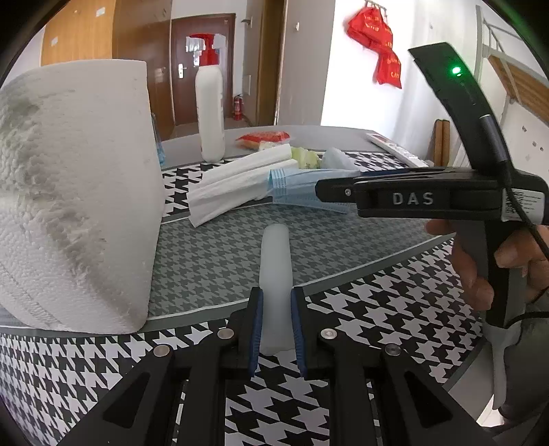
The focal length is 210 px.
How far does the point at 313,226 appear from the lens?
0.202m

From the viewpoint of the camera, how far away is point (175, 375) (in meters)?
0.062

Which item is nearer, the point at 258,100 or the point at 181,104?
the point at 258,100

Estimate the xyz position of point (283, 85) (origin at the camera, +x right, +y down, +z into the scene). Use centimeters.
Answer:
(7.1, -138.4, 154.5)

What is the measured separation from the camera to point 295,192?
19.8 centimetres

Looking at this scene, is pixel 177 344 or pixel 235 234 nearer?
pixel 177 344

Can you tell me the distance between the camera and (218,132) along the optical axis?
0.264 metres

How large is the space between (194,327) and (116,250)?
0.232ft

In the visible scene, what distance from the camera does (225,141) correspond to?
1.159 feet

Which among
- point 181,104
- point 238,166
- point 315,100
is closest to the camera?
point 238,166

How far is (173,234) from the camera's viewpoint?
0.606 feet

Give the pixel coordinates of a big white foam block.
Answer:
[76, 192]

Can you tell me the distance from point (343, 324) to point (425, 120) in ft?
7.139

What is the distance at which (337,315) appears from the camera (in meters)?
0.138

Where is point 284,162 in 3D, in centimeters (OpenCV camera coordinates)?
(0.9, -7.9, 21.0)

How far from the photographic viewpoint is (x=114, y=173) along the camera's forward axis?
0.314 feet

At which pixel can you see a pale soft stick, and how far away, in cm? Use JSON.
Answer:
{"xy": [275, 261], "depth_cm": 15.0}

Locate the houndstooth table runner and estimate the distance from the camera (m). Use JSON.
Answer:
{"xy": [377, 309], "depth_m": 0.141}

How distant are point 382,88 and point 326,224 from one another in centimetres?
155.5

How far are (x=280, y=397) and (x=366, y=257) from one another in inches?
5.32
